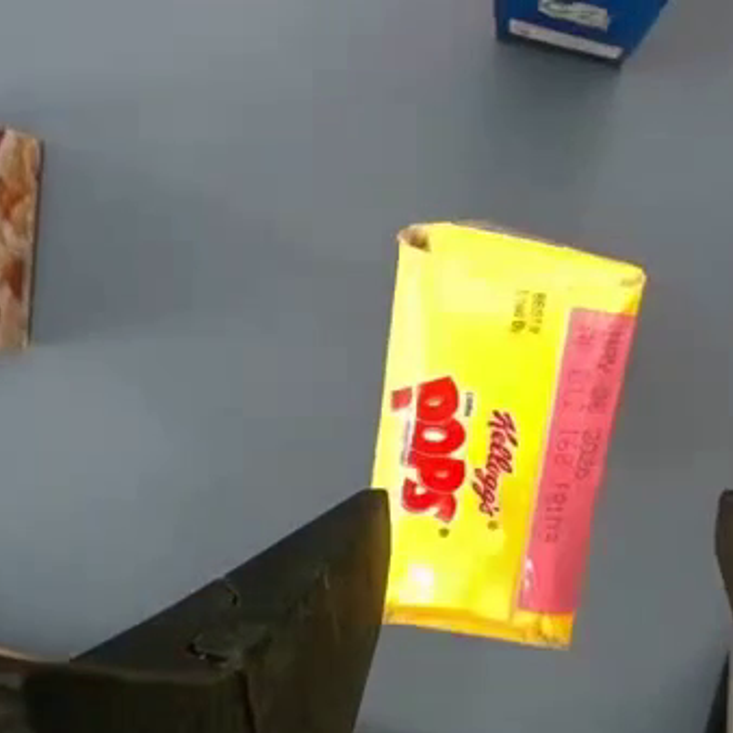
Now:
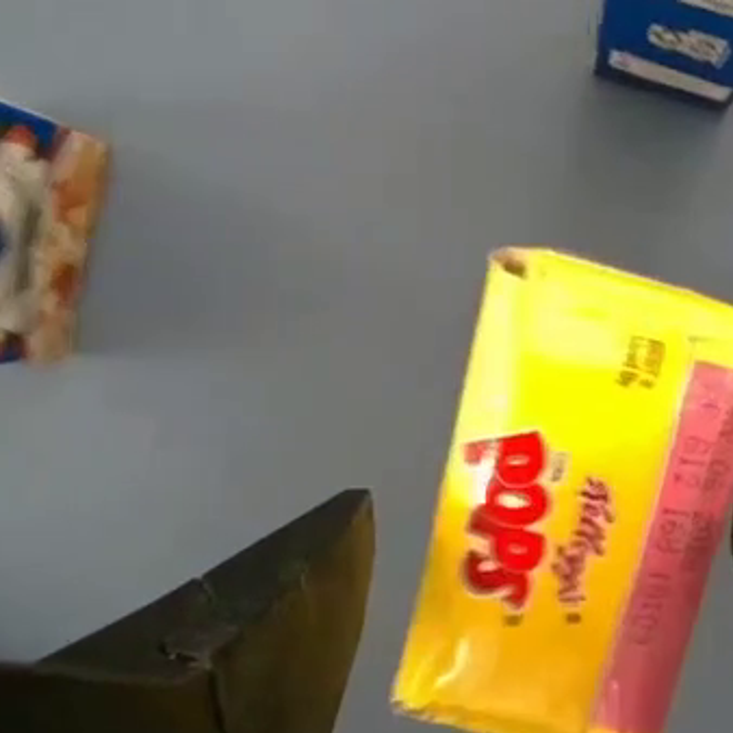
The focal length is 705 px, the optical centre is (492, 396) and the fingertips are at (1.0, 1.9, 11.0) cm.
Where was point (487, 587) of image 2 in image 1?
[421, 507]
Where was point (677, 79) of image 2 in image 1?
[572, 41]
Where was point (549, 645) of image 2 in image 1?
[475, 548]
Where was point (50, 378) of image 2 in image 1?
[13, 369]
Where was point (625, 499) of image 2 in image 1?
[525, 425]
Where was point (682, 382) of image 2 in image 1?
[562, 326]
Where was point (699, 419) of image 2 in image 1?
[579, 355]
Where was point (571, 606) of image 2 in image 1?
[490, 515]
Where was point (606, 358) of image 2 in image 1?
[499, 311]
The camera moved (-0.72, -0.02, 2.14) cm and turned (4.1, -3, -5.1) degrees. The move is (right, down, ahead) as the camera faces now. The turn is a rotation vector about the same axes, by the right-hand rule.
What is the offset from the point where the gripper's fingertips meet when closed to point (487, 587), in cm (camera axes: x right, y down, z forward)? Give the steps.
Match in image 1: (421, 507)
Lens distortion: small
Corrected for the turn = (421, 507) rotated by (-4.1, 3, 5.1) degrees = (445, 554)
Shift in x = 445 - 487 = -42 px
Pixels from centre = 445 - 492 = -47 px
Depth = (focal length * move right - pixels from centre * move ahead) / shift = (705 * (-0.72) - (-47) * 2.14) / (-42) = (-507.6 - (-100.58)) / (-42) = -407.02 / (-42) = 9.7 cm
Right of the camera = (x - centre x) * depth / focal length = (487 - 492) * 9.7 / 705 = -0.1 cm
Down from the camera = (y - centre y) * depth / focal length = (587 - 396) * 9.7 / 705 = 2.6 cm
From the fingertips = (right, down, depth) - fingertips = (-0.1, 2.6, 9.7) - (1.0, 1.9, 11.0) = (-1.1, 0.7, -1.3) cm
Between the fingers? yes
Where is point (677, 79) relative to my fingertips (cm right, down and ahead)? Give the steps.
Match in image 1: (572, 41)
Lens distortion: small
Corrected for the turn = (572, 41) rotated by (-4.1, 3, 5.1) degrees = (635, 109)
Shift in x = 635 - 677 = -42 px
Pixels from centre = 635 - 492 = 143 px
Depth = (focal length * move right - pixels from centre * move ahead) / shift = (705 * (-0.72) - 143 * 2.14) / (-42) = (-507.6 - 306.02) / (-42) = -813.62 / (-42) = 19.4 cm
Right of the camera = (x - centre x) * depth / focal length = (677 - 492) * 19.4 / 705 = 5.1 cm
Down from the camera = (y - centre y) * depth / focal length = (79 - 396) * 19.4 / 705 = -8.7 cm
From the fingertips = (right, down, depth) - fingertips = (5.1, -8.7, 19.4) - (1.0, 1.9, 11.0) = (4.1, -10.6, 8.4) cm
Between the fingers? no
